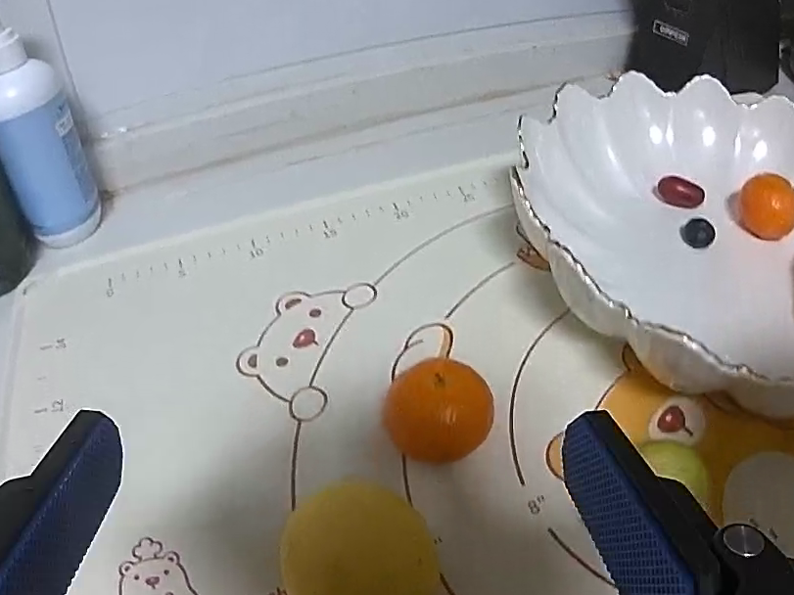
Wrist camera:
Operator: The orange near (438, 410) wider than 20 millimetres? (yes/no)
Robot: Yes
Operator: Down or up in the picture: which way must the orange near (438, 410) go to end up at the lemon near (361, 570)?
Robot: down
